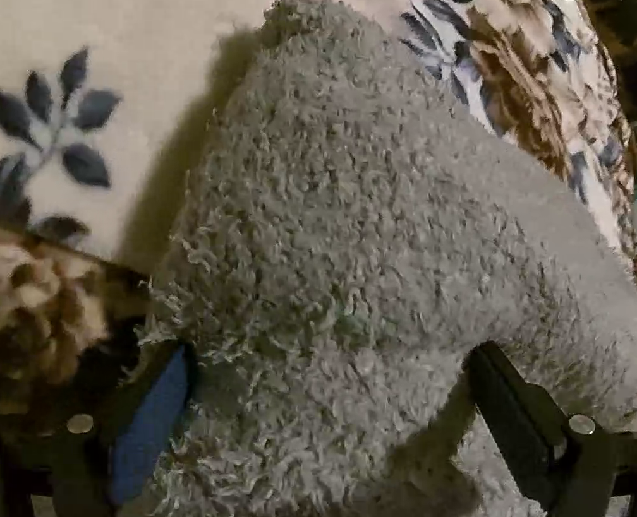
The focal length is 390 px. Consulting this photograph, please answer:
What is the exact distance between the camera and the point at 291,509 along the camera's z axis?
0.288ft

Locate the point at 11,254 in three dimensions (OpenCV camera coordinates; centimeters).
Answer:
(-11.3, 0.0, 11.0)

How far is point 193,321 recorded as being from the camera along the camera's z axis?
0.334 ft

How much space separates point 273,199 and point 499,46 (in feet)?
0.81

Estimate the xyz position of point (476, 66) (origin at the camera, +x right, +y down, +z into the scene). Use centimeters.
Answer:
(10.3, -12.4, 21.5)

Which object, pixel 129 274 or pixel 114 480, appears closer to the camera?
pixel 114 480

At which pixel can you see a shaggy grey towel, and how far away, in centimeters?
(357, 218), 10.2 centimeters

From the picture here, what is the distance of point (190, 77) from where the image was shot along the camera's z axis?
127 mm

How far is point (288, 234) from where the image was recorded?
10.0 centimetres

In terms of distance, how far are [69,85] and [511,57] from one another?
0.29 meters

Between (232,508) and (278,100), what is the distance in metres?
0.12

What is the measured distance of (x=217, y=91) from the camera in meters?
0.13

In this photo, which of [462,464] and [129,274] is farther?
[129,274]

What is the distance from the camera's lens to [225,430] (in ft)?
0.31

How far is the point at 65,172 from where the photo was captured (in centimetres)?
11.1

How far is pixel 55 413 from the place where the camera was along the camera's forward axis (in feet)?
0.38

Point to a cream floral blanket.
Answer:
(10,29)

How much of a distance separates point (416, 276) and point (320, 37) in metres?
0.09
